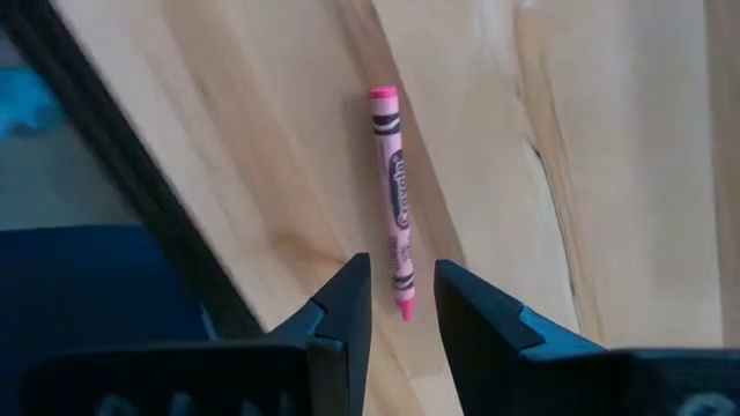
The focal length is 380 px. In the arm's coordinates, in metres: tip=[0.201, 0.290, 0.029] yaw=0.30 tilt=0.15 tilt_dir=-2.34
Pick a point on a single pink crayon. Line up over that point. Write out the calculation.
Single pink crayon: pixel (393, 186)
Going straight down, the gripper lands at: (418, 216)
Gap right in the image: about -0.009 m
Gap up in the image: about 0.014 m
Image right, in the arm's axes = (cos(yaw), sin(yaw)) = (cos(0.30), sin(0.30)) = (0.955, 0.296)
Image up, in the arm's axes = (-sin(yaw), cos(yaw)) = (-0.296, 0.955)
Move = gap right * image right + gap up * image up = -0.009 * (0.955, 0.296) + 0.014 * (-0.296, 0.955) = (-0.013, 0.011) m
Goal = tip + move = (0.201, 0.290) + (-0.013, 0.011) = (0.188, 0.301) m
Length of the move = sqrt((-0.013)^2 + 0.011^2) = 0.017 m
Lined up to begin with (within 0.02 m)? 0.017 < 0.02, so yes
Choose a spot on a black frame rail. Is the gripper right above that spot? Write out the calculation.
Black frame rail: pixel (128, 173)
Going straight down, the gripper lands at: (418, 216)
Gap right in the image: about -0.113 m
Gap up in the image: about 0.014 m
Image right, in the arm's axes = (cos(yaw), sin(yaw)) = (cos(0.30), sin(0.30)) = (0.955, 0.296)
Image up, in the arm's axes = (-sin(yaw), cos(yaw)) = (-0.296, 0.955)
Move = gap right * image right + gap up * image up = -0.113 * (0.955, 0.296) + 0.014 * (-0.296, 0.955) = (-0.112, -0.020) m
Goal = tip + move = (0.201, 0.290) + (-0.112, -0.020) = (0.089, 0.270) m
Length of the move = sqrt((-0.112)^2 + (-0.020)^2) = 0.114 m
Lined up (within 0.02 m)? 0.114 >= 0.02, so no
